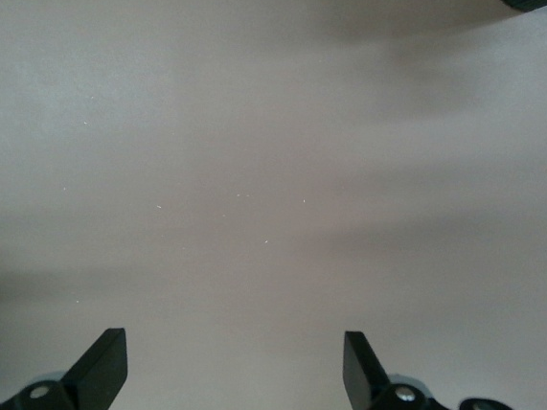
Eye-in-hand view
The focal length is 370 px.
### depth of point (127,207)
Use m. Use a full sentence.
The range from the camera to point (127,207) is 0.506m.

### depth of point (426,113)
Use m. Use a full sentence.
The range from the camera to point (426,113) is 0.490m.

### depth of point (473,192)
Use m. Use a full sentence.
The range from the camera to point (473,192) is 0.516m.

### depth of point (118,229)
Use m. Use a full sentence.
The range from the camera to point (118,229) is 0.512m.

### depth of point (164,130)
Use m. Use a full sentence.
The range from the camera to point (164,130) is 0.484m.

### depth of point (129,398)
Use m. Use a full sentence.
The range from the camera to point (129,398) is 0.577m.

